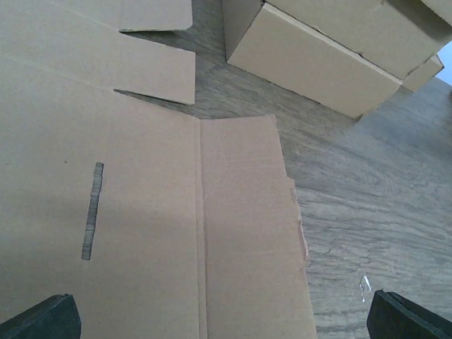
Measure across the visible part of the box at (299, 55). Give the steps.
True span: about 19.2 cm
Endpoints: (224, 22), (389, 95)
Span in pixels = sqrt((389 - 224)^2 + (95 - 22)^2) = 180 px
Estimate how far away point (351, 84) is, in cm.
33.0
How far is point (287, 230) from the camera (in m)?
0.195
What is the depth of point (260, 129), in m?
0.237
